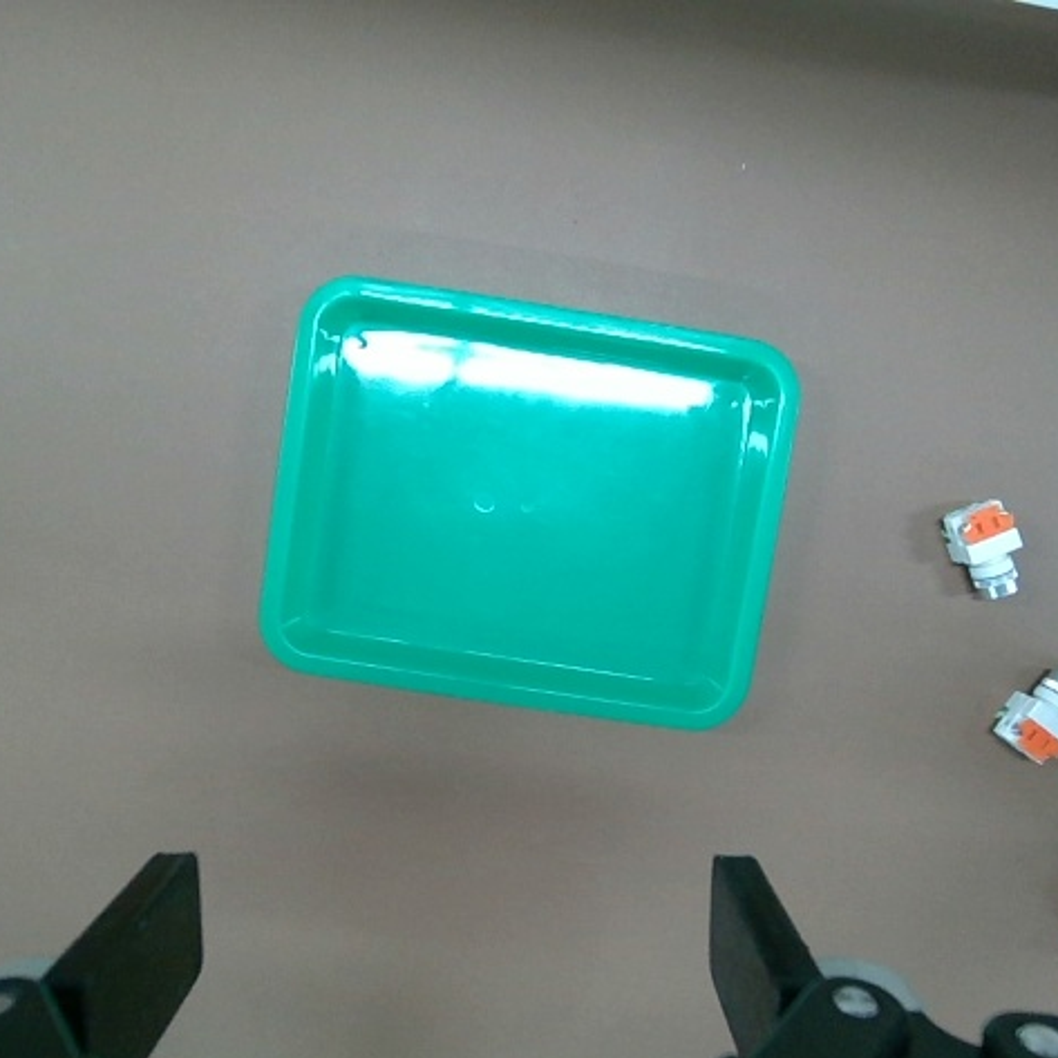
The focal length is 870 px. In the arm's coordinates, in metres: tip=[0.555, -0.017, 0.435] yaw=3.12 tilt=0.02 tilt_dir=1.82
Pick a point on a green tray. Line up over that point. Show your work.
Green tray: at (533, 493)
Going straight down, the gripper lands at: (495, 571)
Offset right in the picture ~ 0.027 m
Offset up in the picture ~ 0.054 m
Picture right, in the arm's axes = (cos(yaw), sin(yaw)) = (cos(3.12), sin(3.12)) = (-1.000, 0.022)
Picture up, in the arm's axes = (-sin(yaw), cos(yaw)) = (-0.022, -1.000)
Move = offset right * picture right + offset up * picture up = 0.027 * (-1.000, 0.022) + 0.054 * (-0.022, -1.000) = (-0.028, -0.053) m
Goal = tip + move = (0.555, -0.017) + (-0.028, -0.053) = (0.527, -0.070) m
Distance to move = sqrt((-0.028)**2 + (-0.053)**2) = 0.060 m
Lined up before moving (within 0.02 m)? 0.060 >= 0.02, so no
